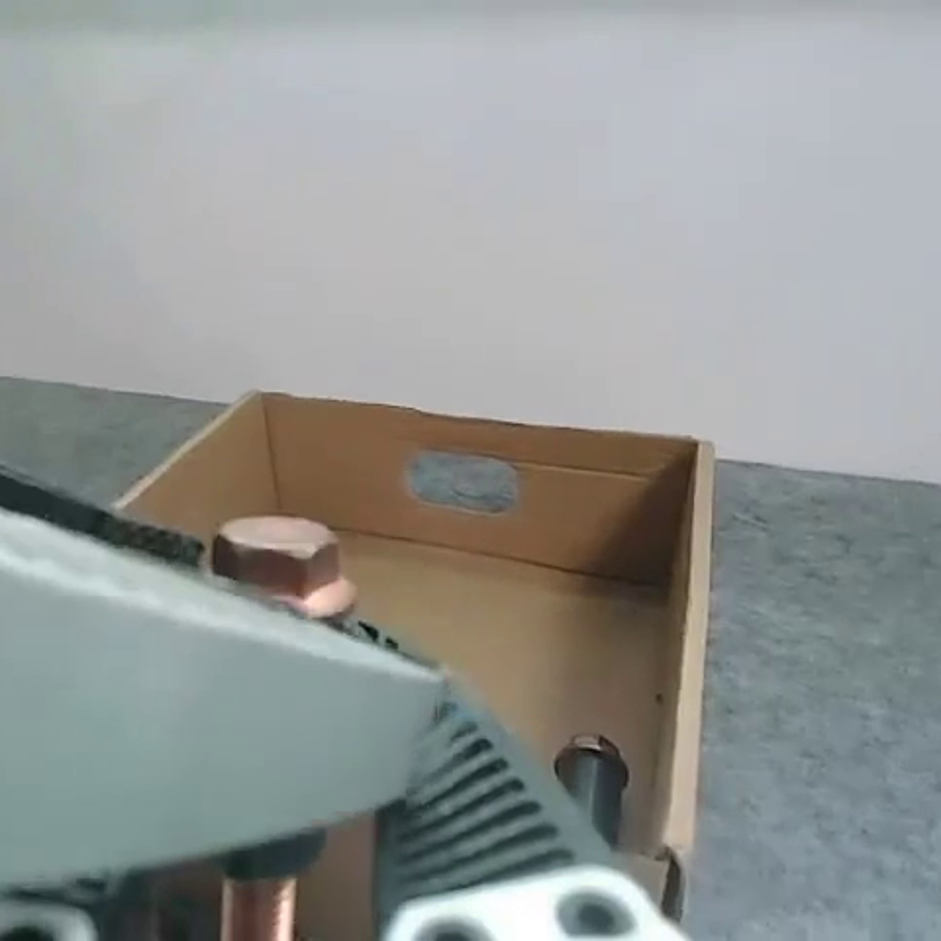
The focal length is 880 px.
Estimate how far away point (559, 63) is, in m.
0.40
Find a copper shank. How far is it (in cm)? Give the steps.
Pixel: (255, 912)
Endpoints: (222, 908), (295, 908)
Size in the image = 295 - 222 = 73 px
True size ≈ 1.0 cm
Depth = focal length · true size / size in the image = 880 · 1.0 / 73 = 12.1 cm
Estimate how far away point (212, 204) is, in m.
0.48
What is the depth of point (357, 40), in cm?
41.9
